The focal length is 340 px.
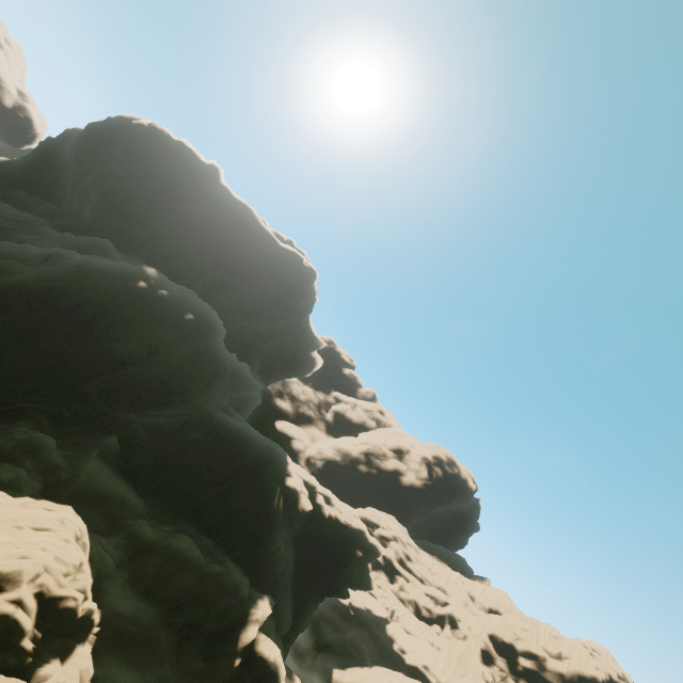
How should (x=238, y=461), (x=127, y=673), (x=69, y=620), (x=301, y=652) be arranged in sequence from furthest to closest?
1. (x=301, y=652)
2. (x=238, y=461)
3. (x=127, y=673)
4. (x=69, y=620)

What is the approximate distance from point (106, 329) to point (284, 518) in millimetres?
22155

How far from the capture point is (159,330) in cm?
2786

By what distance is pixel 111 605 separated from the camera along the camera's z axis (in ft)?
53.1

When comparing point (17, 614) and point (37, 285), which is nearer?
point (17, 614)

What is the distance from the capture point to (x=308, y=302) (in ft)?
198

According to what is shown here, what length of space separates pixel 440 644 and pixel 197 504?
138 feet

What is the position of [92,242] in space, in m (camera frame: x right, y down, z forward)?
(-25.40, -10.06, 34.81)

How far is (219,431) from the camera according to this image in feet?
104

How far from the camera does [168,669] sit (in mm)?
17688

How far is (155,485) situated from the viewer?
26.8m

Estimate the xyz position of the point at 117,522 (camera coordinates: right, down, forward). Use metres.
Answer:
(-13.87, 11.22, 21.19)

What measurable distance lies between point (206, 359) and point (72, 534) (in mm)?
16653

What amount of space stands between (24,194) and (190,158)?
2022 cm

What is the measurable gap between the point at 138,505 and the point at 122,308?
14094 mm

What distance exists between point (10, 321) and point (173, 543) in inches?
703

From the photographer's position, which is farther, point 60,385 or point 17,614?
point 60,385

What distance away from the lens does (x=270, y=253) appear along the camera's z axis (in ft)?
168

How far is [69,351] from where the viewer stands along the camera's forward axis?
973 inches

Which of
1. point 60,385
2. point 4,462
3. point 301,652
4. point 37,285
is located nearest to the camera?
point 4,462

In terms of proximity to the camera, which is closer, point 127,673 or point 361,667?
point 127,673

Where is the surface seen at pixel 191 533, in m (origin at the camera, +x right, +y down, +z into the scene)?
(-11.50, 14.70, 26.20)

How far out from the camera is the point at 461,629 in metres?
48.2
